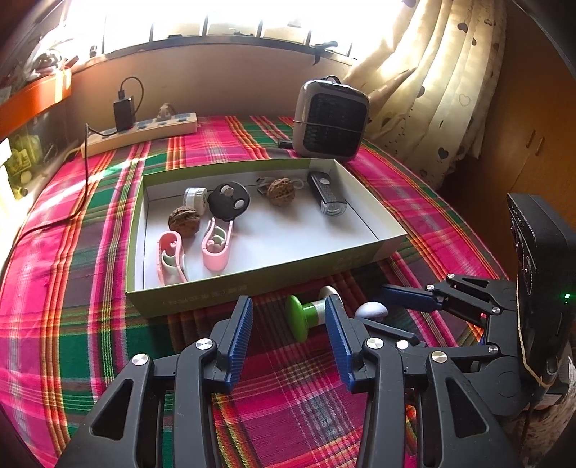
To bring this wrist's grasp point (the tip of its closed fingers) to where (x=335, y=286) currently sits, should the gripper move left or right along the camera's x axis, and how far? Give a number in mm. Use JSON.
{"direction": "right", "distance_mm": 41}

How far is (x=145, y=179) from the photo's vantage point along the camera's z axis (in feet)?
0.631

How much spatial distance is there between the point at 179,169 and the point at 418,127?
77.6cm

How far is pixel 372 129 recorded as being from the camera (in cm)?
59.0

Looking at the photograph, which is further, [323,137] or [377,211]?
[323,137]

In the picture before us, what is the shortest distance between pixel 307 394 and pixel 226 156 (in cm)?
31.3

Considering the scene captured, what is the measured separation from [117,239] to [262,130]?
36.1 centimetres

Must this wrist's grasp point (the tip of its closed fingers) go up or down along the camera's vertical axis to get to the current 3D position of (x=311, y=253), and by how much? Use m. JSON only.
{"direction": "up", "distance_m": 0.026}

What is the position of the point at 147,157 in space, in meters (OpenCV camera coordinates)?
(-0.223, -0.138, 0.283)

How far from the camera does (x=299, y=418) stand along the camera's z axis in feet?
0.360

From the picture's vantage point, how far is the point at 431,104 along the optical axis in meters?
0.526

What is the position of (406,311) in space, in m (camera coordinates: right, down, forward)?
(0.110, 0.062, 0.179)

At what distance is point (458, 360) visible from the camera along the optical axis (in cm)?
6.1

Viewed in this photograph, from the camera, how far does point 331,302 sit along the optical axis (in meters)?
0.110

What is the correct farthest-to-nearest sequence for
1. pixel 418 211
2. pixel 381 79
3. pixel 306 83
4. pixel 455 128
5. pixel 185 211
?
pixel 455 128 → pixel 381 79 → pixel 418 211 → pixel 306 83 → pixel 185 211

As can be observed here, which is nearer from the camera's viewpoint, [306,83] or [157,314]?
[157,314]

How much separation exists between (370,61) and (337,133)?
372mm

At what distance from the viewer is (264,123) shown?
45.4 centimetres

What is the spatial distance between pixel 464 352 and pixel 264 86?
63.5 cm

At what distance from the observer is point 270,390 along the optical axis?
0.121 meters

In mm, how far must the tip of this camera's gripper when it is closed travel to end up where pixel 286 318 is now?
34

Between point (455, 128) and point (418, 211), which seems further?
point (455, 128)

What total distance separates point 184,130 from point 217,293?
1.180 ft

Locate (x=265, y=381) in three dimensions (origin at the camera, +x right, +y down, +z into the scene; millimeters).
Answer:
(-15, 89, 124)

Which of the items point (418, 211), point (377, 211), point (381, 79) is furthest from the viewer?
point (381, 79)

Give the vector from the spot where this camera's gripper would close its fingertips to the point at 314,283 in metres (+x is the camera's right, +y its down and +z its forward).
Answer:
(0.022, -0.003, 0.052)

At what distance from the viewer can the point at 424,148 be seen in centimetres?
70.3
